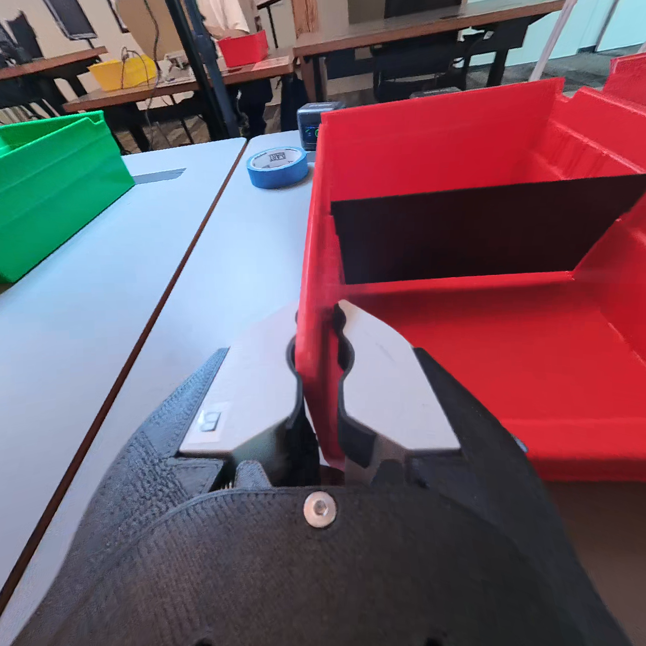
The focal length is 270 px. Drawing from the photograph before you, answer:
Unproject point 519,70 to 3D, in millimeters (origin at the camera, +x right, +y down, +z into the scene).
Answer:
(2408, -3092, 3319)

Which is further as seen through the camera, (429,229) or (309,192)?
(309,192)

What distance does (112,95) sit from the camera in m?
1.378

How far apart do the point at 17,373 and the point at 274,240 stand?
0.258 meters

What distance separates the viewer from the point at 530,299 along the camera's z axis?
0.681 ft

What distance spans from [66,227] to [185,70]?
1601 mm

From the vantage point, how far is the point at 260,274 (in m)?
0.275

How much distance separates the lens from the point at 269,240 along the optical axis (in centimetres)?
31.4

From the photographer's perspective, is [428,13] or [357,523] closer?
[357,523]

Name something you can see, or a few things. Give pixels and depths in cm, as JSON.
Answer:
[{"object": "divided red plastic bin", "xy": [489, 367], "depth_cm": 17.9}]

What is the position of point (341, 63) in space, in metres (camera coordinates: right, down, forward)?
(0.091, -1.281, 1.339)

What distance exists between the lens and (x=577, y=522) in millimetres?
127

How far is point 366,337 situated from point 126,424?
0.183 metres

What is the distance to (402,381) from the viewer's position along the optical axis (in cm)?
8.5

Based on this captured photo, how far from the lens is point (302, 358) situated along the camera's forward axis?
0.094 m

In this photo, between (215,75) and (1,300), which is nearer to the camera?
(1,300)

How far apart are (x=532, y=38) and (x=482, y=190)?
5.286 meters

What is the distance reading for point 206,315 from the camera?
0.807 ft
